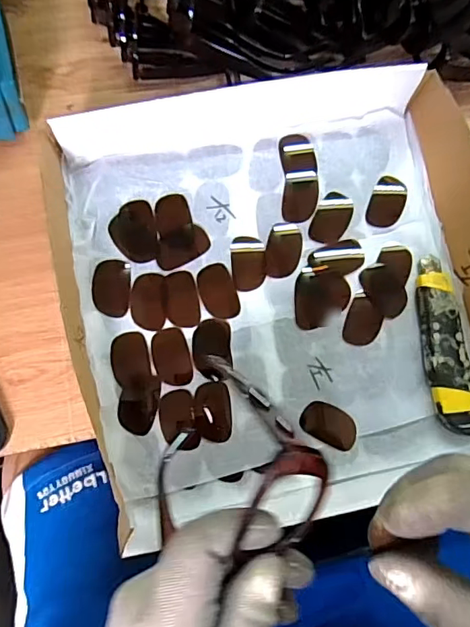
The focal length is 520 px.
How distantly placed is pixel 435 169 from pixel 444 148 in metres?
0.02

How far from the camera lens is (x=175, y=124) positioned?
0.48 metres

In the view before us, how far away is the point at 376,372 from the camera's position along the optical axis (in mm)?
446

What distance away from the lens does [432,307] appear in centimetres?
45.0

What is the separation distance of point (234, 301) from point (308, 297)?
2.61 inches

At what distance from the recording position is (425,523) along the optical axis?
0.19m

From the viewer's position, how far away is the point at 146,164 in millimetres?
469

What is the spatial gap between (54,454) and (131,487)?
0.307 feet

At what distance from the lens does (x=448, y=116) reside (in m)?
0.45

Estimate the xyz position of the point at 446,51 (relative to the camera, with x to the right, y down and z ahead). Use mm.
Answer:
(190, -235, 470)

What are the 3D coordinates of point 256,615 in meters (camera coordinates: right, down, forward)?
(0.010, 0.134, 0.223)

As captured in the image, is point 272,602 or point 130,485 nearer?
point 272,602

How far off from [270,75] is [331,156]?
0.295 ft

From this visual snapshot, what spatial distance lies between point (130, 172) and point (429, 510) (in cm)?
37.8

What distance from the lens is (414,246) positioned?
1.551ft

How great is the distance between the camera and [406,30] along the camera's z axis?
18.24 inches

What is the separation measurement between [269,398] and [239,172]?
20.8cm

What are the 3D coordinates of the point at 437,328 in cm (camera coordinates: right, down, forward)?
(17.7, 1.4, 44.6)

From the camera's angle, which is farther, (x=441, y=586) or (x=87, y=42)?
(x=87, y=42)

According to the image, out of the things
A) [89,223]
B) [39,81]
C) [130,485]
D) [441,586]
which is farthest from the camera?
[39,81]

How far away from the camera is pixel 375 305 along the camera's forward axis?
46.0 cm

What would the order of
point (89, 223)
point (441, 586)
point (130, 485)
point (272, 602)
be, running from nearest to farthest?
point (441, 586), point (272, 602), point (130, 485), point (89, 223)

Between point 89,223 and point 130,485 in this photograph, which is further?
point 89,223
